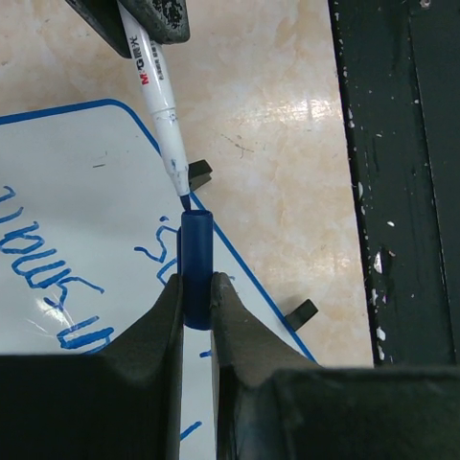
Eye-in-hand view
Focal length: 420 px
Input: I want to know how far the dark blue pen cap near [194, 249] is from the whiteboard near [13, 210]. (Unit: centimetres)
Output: I'd say 15.1 cm.
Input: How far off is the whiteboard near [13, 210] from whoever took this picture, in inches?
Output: 9.6 in or so.
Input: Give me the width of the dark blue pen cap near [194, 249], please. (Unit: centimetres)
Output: I'd put it at 1.1 cm.
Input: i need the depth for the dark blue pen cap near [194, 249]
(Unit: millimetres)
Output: About 139 mm from the camera.
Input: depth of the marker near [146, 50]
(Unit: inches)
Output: About 5.1 in.
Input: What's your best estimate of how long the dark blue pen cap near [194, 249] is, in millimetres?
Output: About 40 mm, I think.
